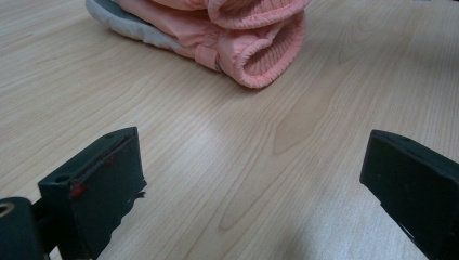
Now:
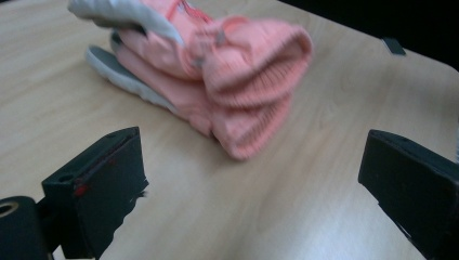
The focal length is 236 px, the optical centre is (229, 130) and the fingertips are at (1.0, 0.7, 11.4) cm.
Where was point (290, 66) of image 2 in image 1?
out of view
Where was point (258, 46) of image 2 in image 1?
out of view
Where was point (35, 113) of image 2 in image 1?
[36, 59]
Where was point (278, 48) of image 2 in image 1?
out of view
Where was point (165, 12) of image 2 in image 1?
out of view
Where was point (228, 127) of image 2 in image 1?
[235, 46]
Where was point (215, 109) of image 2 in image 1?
[221, 36]
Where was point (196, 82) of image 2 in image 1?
[202, 11]
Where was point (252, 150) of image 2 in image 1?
[264, 79]
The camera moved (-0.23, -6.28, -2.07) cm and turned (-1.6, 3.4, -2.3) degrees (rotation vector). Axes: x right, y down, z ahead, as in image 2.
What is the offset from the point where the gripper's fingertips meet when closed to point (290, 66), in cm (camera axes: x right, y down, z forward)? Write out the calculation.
Match in image 1: out of view, so can't triangulate
Depth by eye ≈ 18.5 cm
Right of the camera = (x - centre x) * depth / focal length = (290 - 229) * 18.5 / 236 = 4.8 cm
Down from the camera = (y - centre y) * depth / focal length = (66 - 130) * 18.5 / 236 = -5.0 cm
Offset = (right, down, depth) - fingertips = (4.8, -5.0, 18.5) - (1.0, 0.7, 11.4) = (3.8, -5.7, 7.1) cm
Would the fingertips close on that exact spot? no
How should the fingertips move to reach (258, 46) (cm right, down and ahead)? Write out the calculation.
Match in image 1: out of view, so can't triangulate
Depth by eye ≈ 15.9 cm
Right of the camera = (x - centre x) * depth / focal length = (258 - 229) * 15.9 / 236 = 2.0 cm
Down from the camera = (y - centre y) * depth / focal length = (46 - 130) * 15.9 / 236 = -5.7 cm
Offset = (right, down, depth) - fingertips = (2.0, -5.7, 15.9) - (1.0, 0.7, 11.4) = (1.0, -6.4, 4.5) cm
Would the fingertips close on that exact spot? no
